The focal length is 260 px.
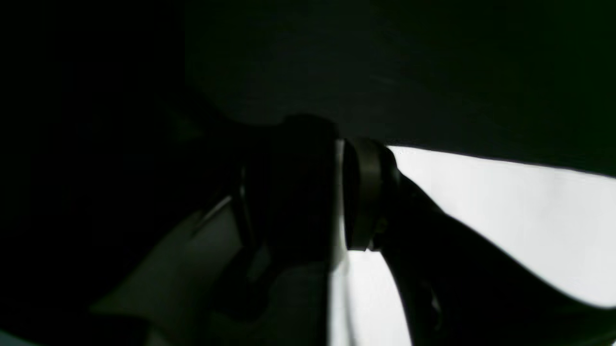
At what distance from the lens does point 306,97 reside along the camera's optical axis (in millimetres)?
130

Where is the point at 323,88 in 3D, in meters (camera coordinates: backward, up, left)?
(-0.132, 0.044, -0.005)

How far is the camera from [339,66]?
13.4 cm

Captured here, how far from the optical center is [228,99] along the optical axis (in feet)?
0.40

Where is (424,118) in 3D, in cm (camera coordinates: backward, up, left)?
(-15.0, 3.3, -6.4)

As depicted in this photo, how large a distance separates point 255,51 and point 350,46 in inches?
1.91

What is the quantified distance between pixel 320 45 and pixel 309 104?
0.097ft

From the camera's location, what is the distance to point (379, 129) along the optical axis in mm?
143

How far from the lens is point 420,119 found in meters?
0.15

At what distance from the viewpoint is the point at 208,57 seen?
0.385 ft

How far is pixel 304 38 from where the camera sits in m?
0.13

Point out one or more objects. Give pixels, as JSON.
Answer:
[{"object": "shirt", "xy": [505, 207]}]

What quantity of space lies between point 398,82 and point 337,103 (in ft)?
0.12

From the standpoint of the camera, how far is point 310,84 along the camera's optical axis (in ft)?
0.43

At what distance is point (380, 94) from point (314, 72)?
0.04m
